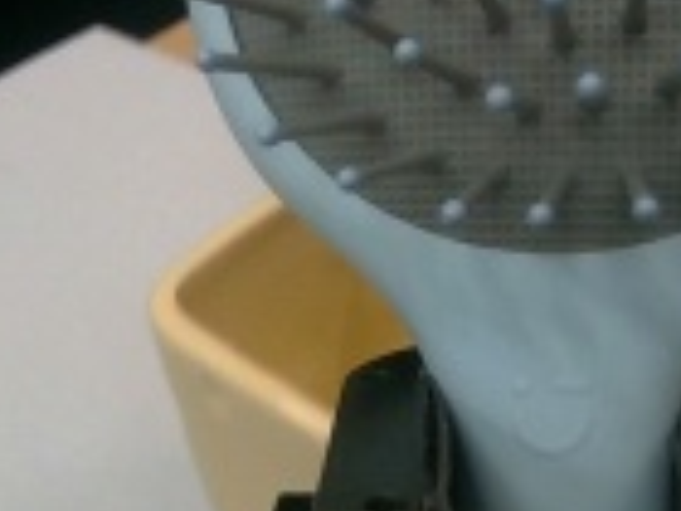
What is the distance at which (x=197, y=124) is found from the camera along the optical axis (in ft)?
1.607

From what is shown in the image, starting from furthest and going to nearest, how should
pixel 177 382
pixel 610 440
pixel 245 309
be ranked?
pixel 245 309 > pixel 177 382 > pixel 610 440

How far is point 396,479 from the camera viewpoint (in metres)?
0.072

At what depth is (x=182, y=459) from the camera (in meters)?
0.339

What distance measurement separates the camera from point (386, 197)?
79mm

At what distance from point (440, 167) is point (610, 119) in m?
0.013

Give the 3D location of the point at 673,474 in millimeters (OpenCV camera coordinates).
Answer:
(26, 17, 78)

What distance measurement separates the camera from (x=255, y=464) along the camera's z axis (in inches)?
8.74

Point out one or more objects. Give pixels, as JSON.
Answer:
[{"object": "cup", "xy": [260, 352]}]

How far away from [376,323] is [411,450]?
21.8 centimetres

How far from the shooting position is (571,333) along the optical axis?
7.7 cm

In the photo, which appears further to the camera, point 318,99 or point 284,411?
point 284,411

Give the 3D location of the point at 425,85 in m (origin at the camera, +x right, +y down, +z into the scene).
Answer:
(0.006, -0.012, 0.080)

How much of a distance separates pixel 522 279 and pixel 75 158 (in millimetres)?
424

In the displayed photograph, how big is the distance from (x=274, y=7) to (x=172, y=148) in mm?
403

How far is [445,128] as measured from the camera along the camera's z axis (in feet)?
0.259

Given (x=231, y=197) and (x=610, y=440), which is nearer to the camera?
(x=610, y=440)

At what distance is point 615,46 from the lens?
7.6cm
